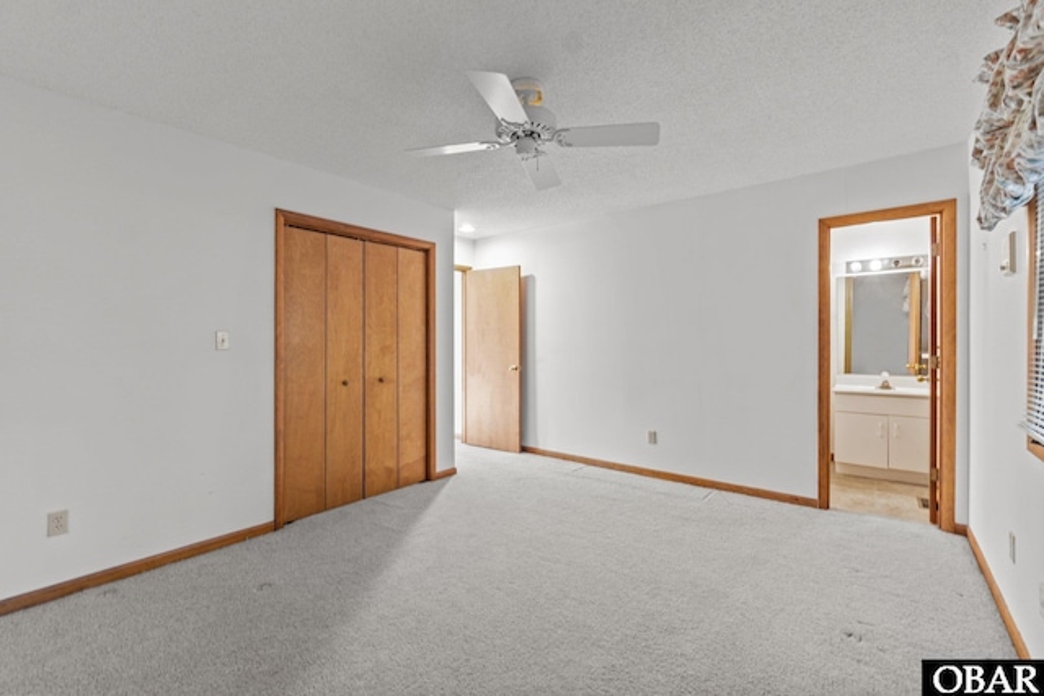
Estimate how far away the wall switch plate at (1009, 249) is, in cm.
207.2
